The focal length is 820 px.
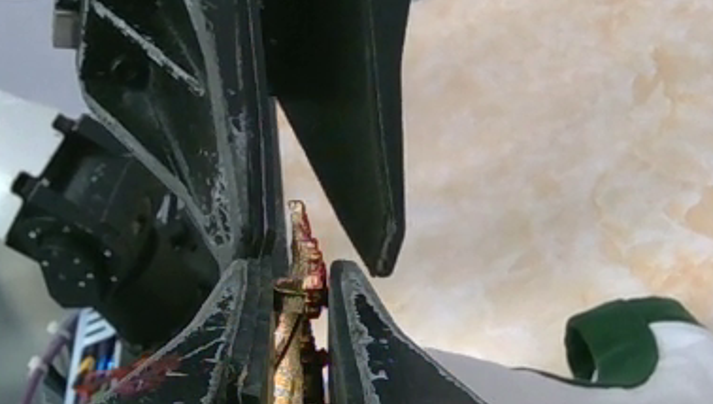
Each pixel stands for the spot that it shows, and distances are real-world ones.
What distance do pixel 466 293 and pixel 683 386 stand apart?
158 mm

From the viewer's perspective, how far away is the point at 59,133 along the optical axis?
0.445m

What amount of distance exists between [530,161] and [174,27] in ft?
1.198

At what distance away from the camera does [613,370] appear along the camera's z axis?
332 millimetres

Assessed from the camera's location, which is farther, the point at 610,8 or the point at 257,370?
the point at 610,8

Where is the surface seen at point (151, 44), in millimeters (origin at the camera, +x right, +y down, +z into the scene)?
(-47, -36, 184)

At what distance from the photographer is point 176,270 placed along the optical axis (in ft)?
1.673

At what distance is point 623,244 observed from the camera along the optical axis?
0.442 m

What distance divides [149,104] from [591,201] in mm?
336

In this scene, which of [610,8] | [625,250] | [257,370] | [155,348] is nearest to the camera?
[257,370]

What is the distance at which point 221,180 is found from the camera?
155 mm

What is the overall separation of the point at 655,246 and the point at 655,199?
1.26 inches

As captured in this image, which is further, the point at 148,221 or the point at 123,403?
the point at 148,221

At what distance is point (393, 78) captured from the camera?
17.1 centimetres

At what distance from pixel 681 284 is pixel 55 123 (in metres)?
0.342

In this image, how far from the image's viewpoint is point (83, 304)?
0.468 metres

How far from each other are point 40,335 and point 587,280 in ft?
1.281

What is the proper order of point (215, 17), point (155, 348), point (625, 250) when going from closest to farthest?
point (215, 17), point (625, 250), point (155, 348)

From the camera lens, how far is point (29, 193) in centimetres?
42.2

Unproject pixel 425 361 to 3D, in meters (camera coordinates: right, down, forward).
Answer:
(0.008, 0.019, 0.097)

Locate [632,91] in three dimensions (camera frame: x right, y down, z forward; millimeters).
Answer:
(172, -69, 513)

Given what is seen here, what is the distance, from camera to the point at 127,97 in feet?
0.624

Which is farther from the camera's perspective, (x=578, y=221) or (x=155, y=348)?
(x=155, y=348)
